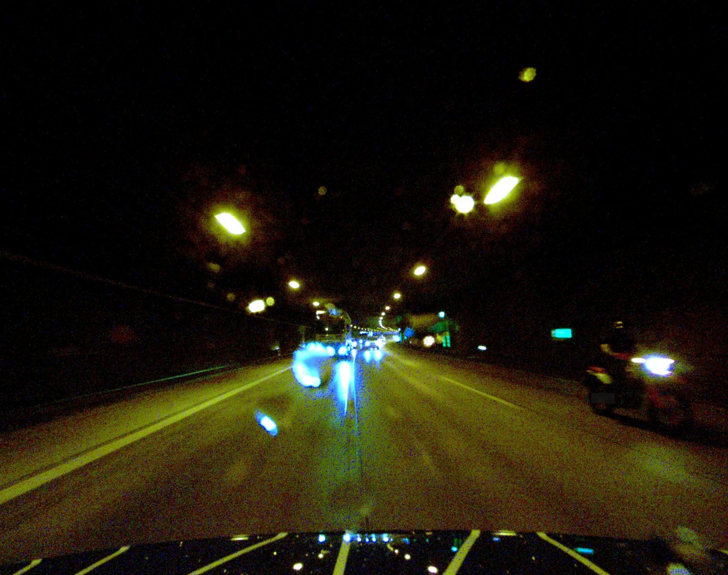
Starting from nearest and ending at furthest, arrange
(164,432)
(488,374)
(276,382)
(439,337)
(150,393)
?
(164,432) → (150,393) → (276,382) → (488,374) → (439,337)

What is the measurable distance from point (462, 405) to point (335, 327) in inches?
916

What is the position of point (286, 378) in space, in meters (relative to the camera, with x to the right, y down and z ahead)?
(-3.42, 3.97, 15.86)

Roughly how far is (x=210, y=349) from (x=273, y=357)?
1423 centimetres

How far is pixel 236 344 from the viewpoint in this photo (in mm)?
23430

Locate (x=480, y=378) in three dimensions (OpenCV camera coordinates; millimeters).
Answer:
(4732, 3676, 14968)

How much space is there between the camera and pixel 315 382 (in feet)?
47.1

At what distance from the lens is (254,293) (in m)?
24.3

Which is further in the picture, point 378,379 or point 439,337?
point 439,337

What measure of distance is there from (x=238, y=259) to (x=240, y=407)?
684 centimetres

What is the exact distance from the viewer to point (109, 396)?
1077 centimetres

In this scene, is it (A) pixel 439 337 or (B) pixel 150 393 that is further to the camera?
(A) pixel 439 337

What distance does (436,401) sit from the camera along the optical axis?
9.55m

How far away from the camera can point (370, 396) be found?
1067 centimetres

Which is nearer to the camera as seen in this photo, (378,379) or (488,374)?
(378,379)

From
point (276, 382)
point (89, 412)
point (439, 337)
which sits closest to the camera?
point (89, 412)

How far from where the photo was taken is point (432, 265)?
60.3 feet

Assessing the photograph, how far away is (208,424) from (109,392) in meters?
5.84

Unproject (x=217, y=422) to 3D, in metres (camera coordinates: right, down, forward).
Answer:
(-3.09, 2.80, 7.41)

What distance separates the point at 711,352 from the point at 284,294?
21.5 metres

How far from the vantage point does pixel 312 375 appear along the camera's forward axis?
17.2 metres

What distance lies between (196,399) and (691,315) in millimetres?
13418

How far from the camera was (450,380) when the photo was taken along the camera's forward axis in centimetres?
1413
